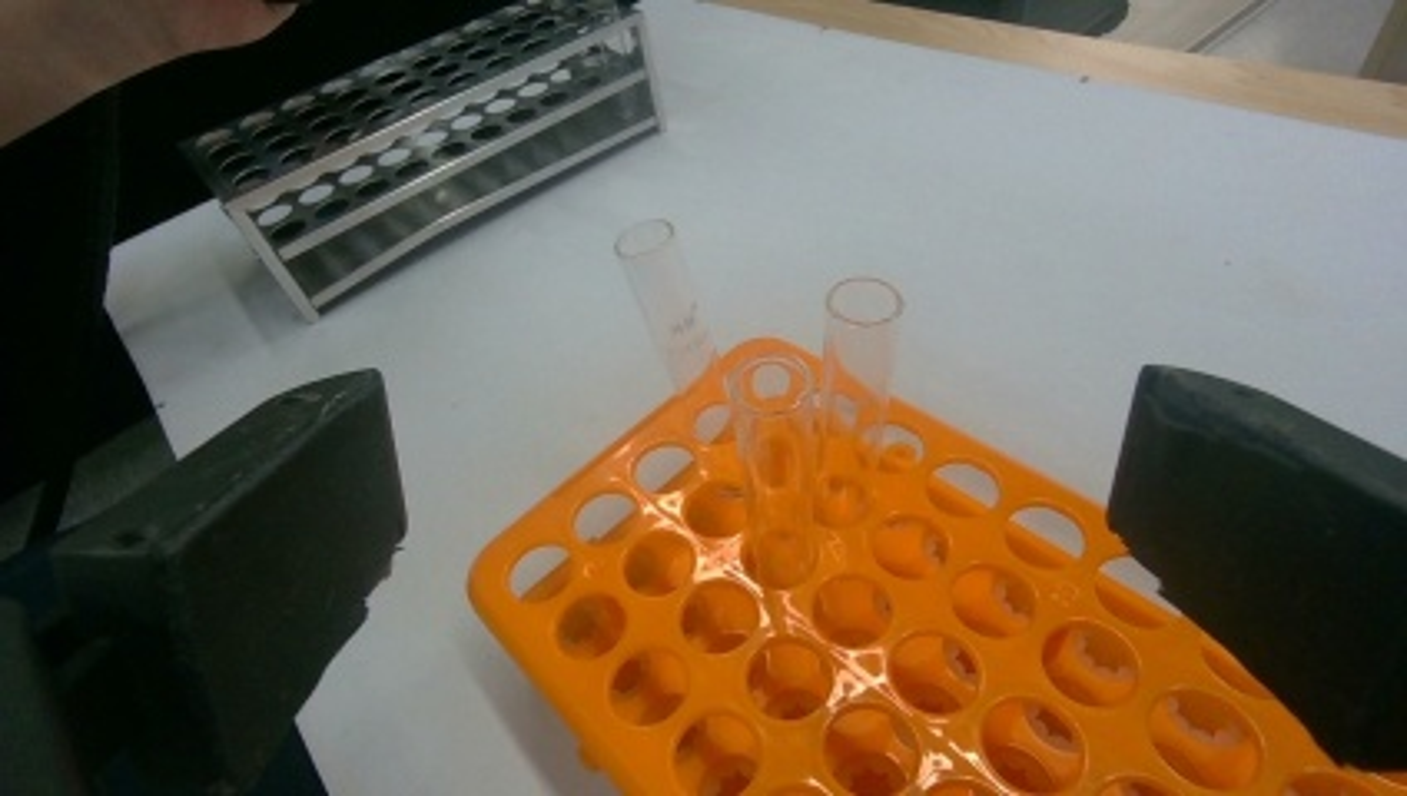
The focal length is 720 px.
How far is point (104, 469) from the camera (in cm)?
124.4
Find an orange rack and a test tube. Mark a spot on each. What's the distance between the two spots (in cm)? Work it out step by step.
Orange rack: at (970, 668), depth ≈ 15.7 cm
Test tube: at (648, 243), depth ≈ 16.9 cm
Difference across the image ≈ 11.9 cm
Depth difference = 16.9 - 15.7 = 1.2 cm
Straight-line distance = √(difference across the image² + depth difference²) = √(11.9² + 1.2²) = 12.0 cm
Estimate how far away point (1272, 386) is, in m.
0.25
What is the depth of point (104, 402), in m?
1.25
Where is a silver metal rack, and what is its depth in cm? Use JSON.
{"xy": [383, 157], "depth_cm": 39.0}
